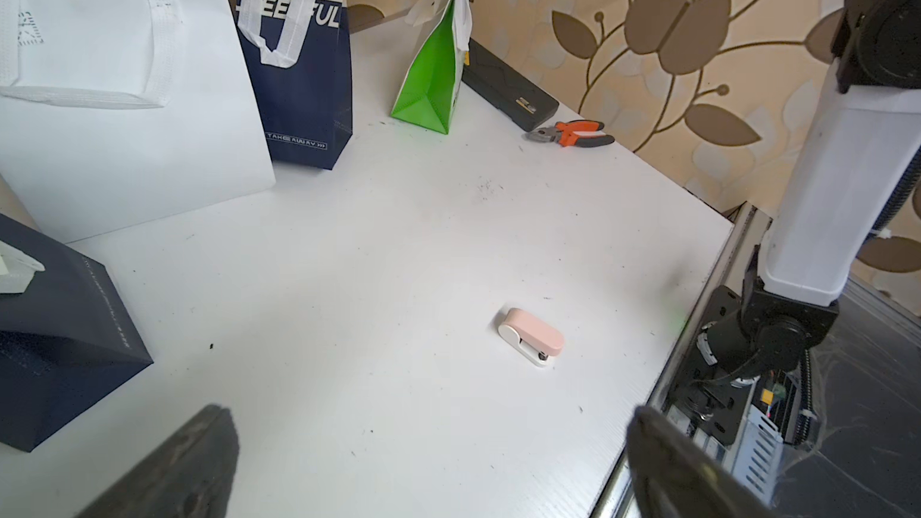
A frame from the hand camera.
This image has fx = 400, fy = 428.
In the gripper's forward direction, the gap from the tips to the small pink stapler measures 25 centimetres.
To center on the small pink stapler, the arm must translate right.
